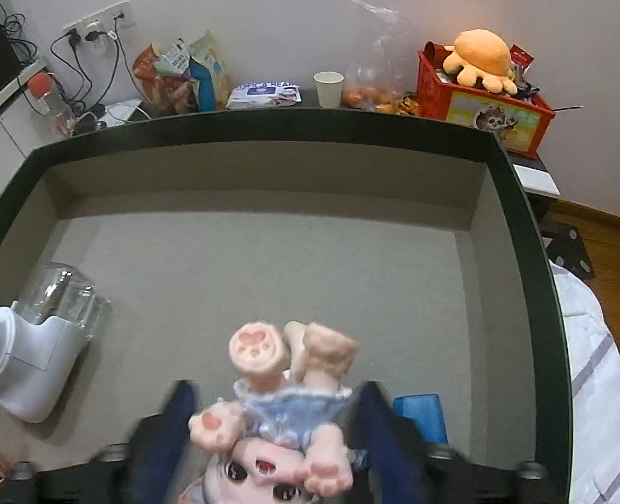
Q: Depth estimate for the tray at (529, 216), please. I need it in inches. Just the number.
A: 4.3
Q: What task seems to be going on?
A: The gripper seems to be picking up or moving a small figurine.
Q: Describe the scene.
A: A gripper's dark, blurry fingers are around a small figurine with paw-like hands and feet and a pale blue outfit, above a large grey surface with a raised dark green rim. A white object with a clear container sits on the left, and a small blue item is on the right. Behind the rim are snack bags, a paper cup, fruit in a clear bag and a red basket with an orange plush toy on top.
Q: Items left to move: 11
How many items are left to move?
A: 11 items
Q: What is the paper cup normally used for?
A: Holding drinks
